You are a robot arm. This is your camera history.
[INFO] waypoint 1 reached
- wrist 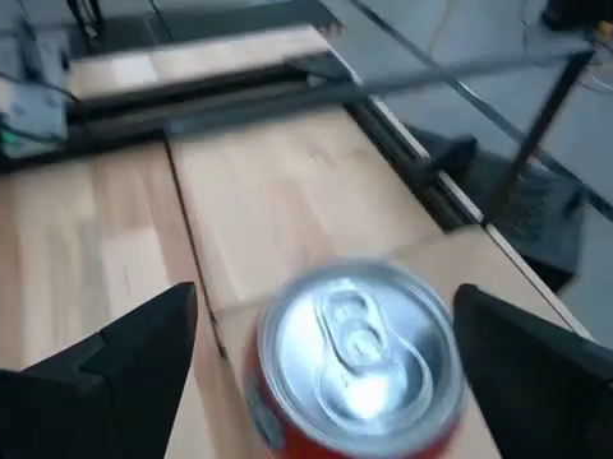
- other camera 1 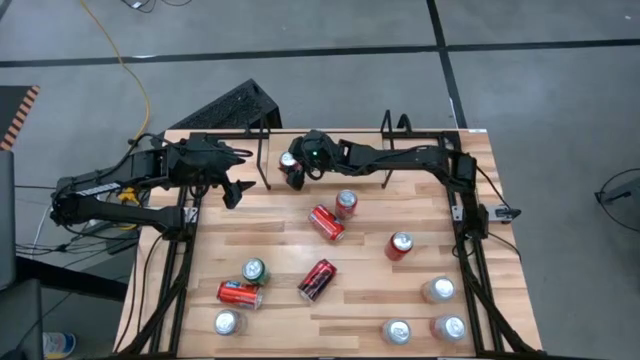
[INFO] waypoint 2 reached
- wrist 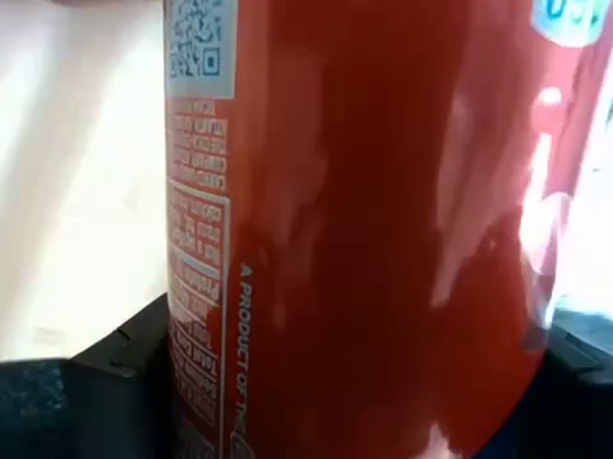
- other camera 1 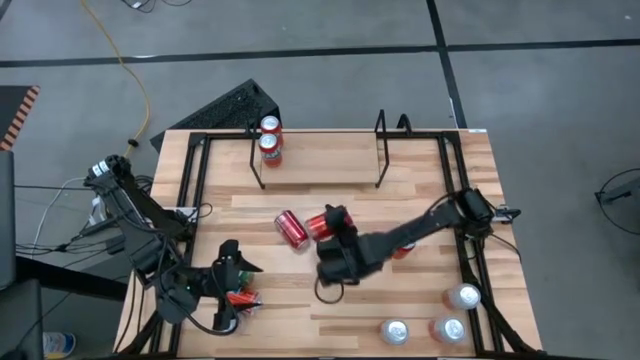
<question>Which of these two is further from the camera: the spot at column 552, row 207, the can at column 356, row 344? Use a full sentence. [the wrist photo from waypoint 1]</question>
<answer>Measured from the camera, the farther of the spot at column 552, row 207 and the can at column 356, row 344 is the spot at column 552, row 207.</answer>
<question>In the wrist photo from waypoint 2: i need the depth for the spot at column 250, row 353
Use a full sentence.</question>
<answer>The camera sees the spot at column 250, row 353 at a depth of 61 millimeters.</answer>
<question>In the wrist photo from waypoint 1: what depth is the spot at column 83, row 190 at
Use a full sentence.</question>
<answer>The distance between the lens and the spot at column 83, row 190 is 352 millimeters.</answer>
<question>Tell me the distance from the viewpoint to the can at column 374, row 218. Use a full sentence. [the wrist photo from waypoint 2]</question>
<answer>The depth of the can at column 374, row 218 is 55 millimeters.</answer>
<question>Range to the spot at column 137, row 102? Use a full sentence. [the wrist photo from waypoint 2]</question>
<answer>In camera coordinates, the spot at column 137, row 102 has a depth of 236 millimeters.</answer>
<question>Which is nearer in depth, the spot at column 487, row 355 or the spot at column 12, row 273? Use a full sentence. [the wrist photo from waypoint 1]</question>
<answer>Between the spot at column 487, row 355 and the spot at column 12, row 273, the one closer to the camera is the spot at column 487, row 355.</answer>
